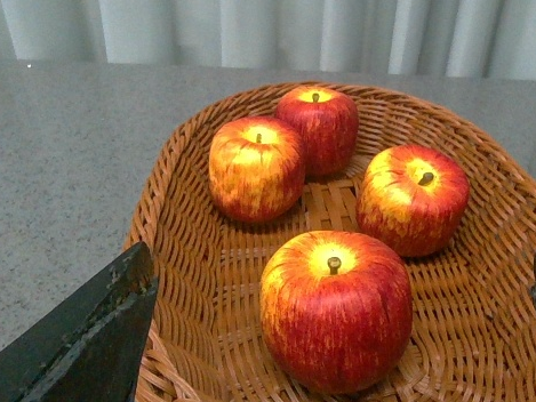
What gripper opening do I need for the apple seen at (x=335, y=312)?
2.7 in
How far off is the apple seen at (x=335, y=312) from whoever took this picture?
Estimated at 7.5 in.
